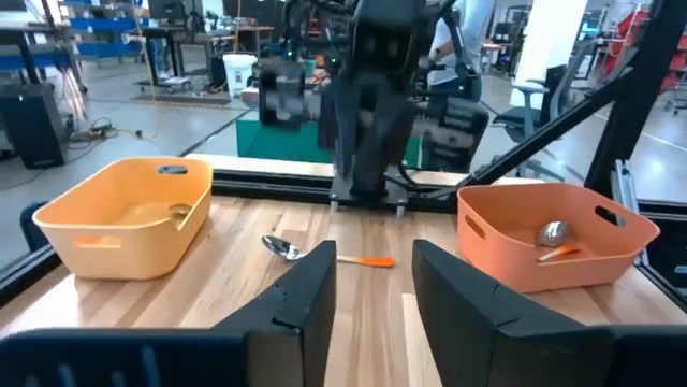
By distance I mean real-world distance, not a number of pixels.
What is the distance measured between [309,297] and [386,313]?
1.049 ft

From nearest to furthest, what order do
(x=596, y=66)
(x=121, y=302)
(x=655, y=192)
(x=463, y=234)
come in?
(x=121, y=302) < (x=463, y=234) < (x=655, y=192) < (x=596, y=66)

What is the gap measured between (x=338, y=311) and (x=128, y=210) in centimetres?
36.3

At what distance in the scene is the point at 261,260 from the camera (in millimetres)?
439

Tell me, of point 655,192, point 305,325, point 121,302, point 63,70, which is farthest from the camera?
point 63,70

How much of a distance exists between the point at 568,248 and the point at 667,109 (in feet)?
19.213

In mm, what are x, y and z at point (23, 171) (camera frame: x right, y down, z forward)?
(-2510, -194, 2674)

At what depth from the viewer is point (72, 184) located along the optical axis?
2507 millimetres

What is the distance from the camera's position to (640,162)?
3.217 metres

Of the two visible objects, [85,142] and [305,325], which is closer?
[305,325]

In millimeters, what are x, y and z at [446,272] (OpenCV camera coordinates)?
(23, 18, 81)

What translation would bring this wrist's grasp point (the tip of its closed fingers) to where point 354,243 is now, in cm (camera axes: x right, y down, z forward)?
(0.2, 4.6, 37.3)

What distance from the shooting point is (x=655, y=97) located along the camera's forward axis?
1.517 feet

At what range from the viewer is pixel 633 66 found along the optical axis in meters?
0.453

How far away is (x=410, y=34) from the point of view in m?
0.266

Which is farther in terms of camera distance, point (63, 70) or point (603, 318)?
point (63, 70)

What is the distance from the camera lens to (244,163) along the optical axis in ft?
2.356

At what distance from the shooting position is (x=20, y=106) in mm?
2636

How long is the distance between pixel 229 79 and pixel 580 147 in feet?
14.318

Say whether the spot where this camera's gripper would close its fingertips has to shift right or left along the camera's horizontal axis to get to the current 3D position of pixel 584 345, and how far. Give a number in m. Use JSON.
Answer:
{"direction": "right", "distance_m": 0.018}

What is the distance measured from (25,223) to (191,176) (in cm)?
21.4

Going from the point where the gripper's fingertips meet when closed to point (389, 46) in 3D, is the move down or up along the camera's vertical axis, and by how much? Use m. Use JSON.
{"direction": "up", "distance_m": 0.136}

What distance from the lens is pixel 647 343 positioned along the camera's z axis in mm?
35

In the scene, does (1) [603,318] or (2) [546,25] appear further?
(2) [546,25]

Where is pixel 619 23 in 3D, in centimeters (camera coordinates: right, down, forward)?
(346.7, -218.9, 435.0)

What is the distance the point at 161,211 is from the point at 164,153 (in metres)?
2.971

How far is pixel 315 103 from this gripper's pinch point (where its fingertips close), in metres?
0.215
